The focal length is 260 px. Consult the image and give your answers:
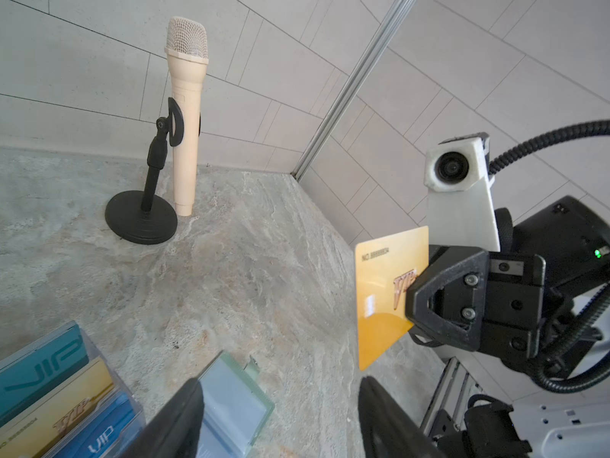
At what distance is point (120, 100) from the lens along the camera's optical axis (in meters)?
0.464

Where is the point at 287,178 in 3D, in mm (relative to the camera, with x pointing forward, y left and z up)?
(896, 68, 161)

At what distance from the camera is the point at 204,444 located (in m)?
0.270

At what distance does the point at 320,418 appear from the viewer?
0.388 metres

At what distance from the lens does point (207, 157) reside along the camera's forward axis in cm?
68.0

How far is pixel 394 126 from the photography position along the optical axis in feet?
2.559

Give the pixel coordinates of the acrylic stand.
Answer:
[92,350]

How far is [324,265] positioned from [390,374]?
0.890ft

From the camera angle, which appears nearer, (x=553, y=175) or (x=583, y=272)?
(x=583, y=272)

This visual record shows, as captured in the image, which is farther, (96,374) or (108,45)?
(108,45)

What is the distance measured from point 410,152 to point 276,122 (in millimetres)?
387

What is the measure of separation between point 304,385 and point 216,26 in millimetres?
627

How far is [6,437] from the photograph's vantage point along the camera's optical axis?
16.2 cm

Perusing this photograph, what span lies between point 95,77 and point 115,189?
17.6 cm

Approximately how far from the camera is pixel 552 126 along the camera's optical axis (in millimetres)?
597

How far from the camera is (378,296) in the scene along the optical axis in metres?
0.131

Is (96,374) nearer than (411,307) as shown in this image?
No

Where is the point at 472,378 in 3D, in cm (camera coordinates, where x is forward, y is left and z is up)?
(71.8, -44.8, -37.7)
